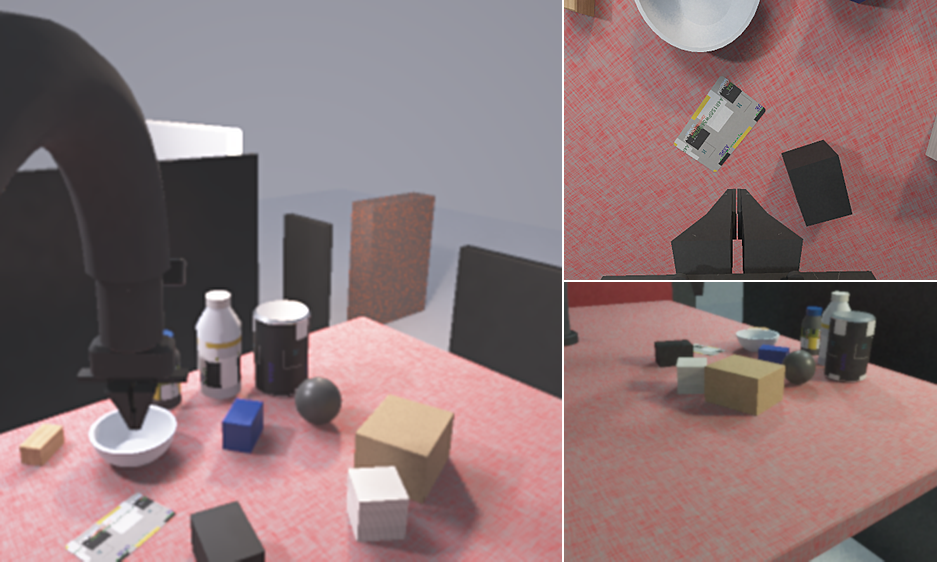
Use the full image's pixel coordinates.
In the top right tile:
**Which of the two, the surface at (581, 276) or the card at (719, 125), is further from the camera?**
It would be the surface at (581, 276).

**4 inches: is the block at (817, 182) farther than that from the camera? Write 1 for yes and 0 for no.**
1

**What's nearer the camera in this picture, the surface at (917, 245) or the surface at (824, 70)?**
the surface at (824, 70)

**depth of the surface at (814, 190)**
8.0 inches from the camera.

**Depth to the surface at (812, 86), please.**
8.2 inches or so.

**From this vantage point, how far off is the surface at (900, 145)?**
Roughly 9.1 inches.

